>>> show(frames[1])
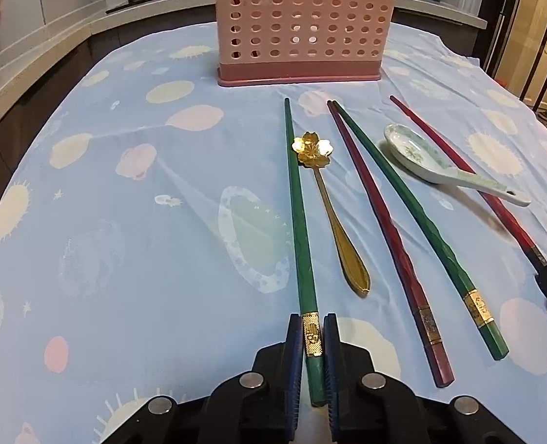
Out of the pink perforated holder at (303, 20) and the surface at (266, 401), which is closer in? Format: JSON {"result": "surface at (266, 401)"}
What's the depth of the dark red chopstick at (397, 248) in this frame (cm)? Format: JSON {"result_cm": 15.0}
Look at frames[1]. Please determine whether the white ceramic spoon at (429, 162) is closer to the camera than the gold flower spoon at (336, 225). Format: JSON {"result": false}
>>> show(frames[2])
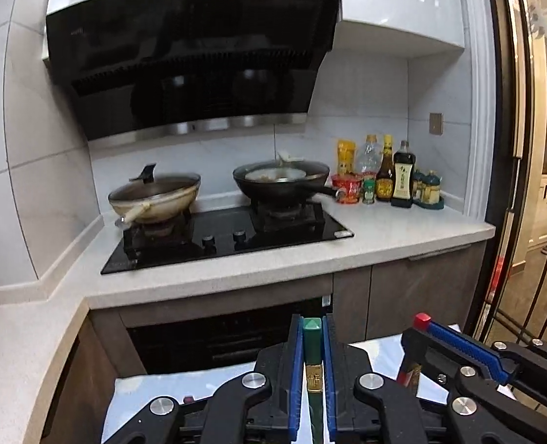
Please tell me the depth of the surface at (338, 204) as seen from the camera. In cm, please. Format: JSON {"result_cm": 119.4}
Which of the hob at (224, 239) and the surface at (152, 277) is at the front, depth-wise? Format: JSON {"result": "surface at (152, 277)"}
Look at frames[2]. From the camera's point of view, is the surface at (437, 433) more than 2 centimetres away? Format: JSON {"result": true}
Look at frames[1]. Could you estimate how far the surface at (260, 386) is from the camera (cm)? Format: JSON {"result_cm": 7.3}
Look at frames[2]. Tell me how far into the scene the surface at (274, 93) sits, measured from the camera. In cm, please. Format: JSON {"result_cm": 105.3}
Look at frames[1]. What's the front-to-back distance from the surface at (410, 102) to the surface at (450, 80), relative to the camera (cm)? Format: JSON {"result_cm": 6.4}
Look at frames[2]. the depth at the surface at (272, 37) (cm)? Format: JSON {"result_cm": 78.3}
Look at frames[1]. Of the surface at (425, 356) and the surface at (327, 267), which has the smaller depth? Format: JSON {"result": "surface at (425, 356)"}
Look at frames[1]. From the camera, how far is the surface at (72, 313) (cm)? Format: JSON {"result_cm": 13.0}
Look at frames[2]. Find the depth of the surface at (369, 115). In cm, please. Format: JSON {"result_cm": 127.2}
